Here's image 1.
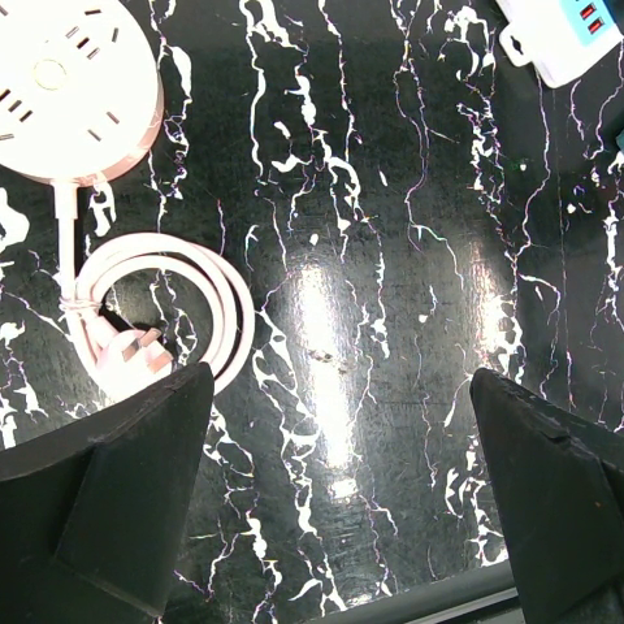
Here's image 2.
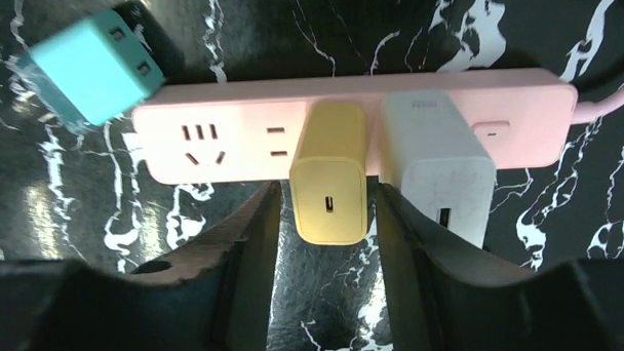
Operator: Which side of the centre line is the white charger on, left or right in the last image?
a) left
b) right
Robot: b
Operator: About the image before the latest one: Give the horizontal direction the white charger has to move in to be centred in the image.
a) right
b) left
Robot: a
